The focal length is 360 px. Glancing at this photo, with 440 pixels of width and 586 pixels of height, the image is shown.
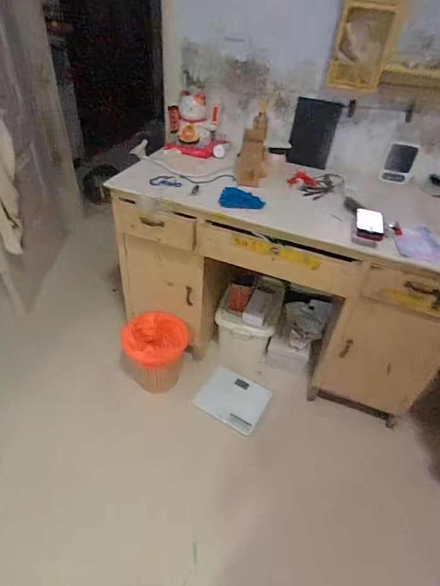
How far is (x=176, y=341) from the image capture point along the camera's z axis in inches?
63.45

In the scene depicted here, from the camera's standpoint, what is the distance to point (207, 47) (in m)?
1.614

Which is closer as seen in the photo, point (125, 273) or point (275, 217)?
point (275, 217)

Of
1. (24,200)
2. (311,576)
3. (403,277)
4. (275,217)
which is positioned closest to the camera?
(403,277)

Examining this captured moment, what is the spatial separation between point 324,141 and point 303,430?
137.5 cm

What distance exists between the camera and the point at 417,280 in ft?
3.779

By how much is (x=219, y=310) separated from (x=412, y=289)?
2.749 feet

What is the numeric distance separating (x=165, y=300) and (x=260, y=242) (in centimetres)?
55.3

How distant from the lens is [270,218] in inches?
53.81

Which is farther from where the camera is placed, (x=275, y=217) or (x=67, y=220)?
(x=67, y=220)

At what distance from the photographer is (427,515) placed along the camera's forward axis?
57.18 inches

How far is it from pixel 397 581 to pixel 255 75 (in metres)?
2.190

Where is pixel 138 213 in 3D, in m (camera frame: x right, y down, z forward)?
(-0.300, -0.291, 1.323)

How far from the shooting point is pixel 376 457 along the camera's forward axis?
1627 mm

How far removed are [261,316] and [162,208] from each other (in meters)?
0.708

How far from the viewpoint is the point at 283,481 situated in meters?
1.739

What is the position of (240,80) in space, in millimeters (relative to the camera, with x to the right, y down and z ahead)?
(93, -963, 1632)

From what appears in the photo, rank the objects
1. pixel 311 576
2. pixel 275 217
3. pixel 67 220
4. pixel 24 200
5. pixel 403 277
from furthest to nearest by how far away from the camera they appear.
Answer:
pixel 67 220 > pixel 24 200 > pixel 311 576 > pixel 275 217 > pixel 403 277

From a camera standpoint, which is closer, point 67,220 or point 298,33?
point 298,33

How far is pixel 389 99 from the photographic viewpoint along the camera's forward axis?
144.2 centimetres

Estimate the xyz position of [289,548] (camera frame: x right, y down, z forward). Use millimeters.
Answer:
(298, 1105, 1555)

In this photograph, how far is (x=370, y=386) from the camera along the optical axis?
1451 mm

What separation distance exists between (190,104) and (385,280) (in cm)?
115.0
